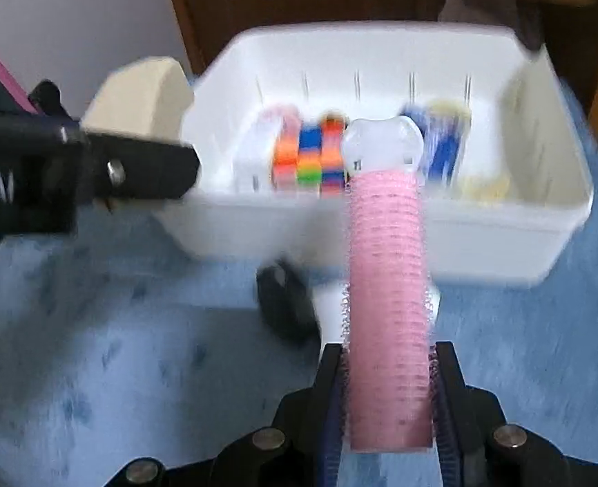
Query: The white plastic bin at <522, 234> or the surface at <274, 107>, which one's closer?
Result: Going with the white plastic bin at <522, 234>.
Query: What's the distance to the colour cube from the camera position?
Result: 30.8 cm or so.
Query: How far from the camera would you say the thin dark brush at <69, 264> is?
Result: I can't see the thin dark brush here.
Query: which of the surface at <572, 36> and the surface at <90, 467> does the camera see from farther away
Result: The surface at <572, 36> is more distant.
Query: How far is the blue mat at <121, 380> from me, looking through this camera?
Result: Roughly 28.6 cm from the viewpoint.
